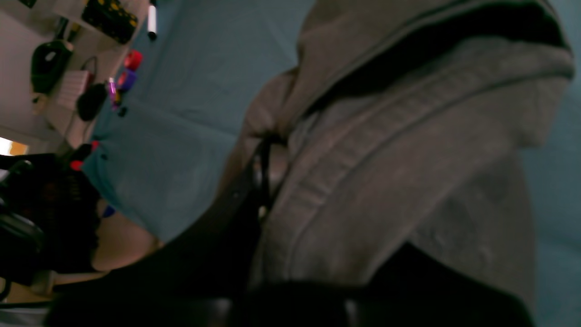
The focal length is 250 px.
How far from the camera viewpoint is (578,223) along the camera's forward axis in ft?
0.44

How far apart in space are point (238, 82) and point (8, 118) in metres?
1.26

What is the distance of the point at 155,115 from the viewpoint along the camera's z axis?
40.6 centimetres

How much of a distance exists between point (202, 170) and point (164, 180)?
0.08 meters

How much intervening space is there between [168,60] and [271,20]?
8.81 inches

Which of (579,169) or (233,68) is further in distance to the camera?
(233,68)

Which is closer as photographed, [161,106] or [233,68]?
[233,68]

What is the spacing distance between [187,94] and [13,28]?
1.09m

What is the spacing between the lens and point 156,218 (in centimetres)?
34.1

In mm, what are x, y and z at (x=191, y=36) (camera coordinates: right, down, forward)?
(-160, -206, 400)

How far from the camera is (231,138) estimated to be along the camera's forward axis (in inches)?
11.55

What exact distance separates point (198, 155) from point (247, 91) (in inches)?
4.11

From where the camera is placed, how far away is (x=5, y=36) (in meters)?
0.89

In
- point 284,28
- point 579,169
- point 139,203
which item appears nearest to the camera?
point 579,169

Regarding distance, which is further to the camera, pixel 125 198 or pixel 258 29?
pixel 125 198

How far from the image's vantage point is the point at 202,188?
0.986 feet

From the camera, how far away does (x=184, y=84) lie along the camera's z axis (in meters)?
0.38

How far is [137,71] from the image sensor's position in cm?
48.6

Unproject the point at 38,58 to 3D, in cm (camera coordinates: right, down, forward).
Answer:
(-89.5, -37.7, 86.9)

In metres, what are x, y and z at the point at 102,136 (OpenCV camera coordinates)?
(-0.385, -0.057, 0.506)

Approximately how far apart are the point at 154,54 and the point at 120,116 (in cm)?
13.6

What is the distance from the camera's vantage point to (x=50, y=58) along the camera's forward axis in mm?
877

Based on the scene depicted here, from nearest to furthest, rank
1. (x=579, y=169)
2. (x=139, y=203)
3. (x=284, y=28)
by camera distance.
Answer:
(x=579, y=169) → (x=284, y=28) → (x=139, y=203)
